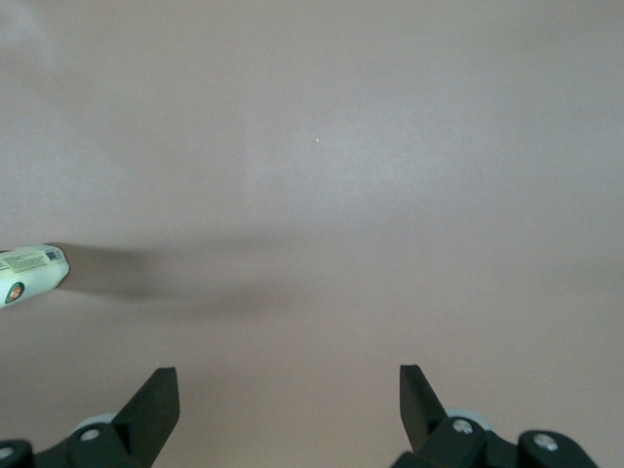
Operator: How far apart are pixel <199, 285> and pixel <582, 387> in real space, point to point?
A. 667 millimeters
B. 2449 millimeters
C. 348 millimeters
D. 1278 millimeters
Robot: A. 667 millimeters
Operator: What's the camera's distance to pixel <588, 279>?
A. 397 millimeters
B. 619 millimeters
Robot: B. 619 millimeters
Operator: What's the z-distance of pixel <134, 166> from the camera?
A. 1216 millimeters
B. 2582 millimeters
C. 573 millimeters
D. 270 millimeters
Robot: C. 573 millimeters
